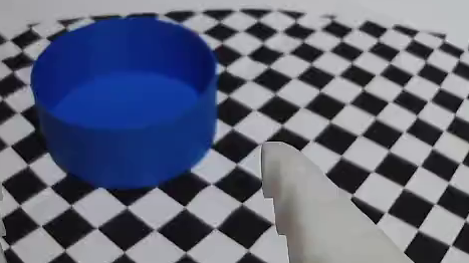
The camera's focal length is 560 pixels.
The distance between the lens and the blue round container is 32.4 centimeters.
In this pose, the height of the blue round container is 4.1 centimeters.
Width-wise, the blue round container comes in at 8.9 centimeters.
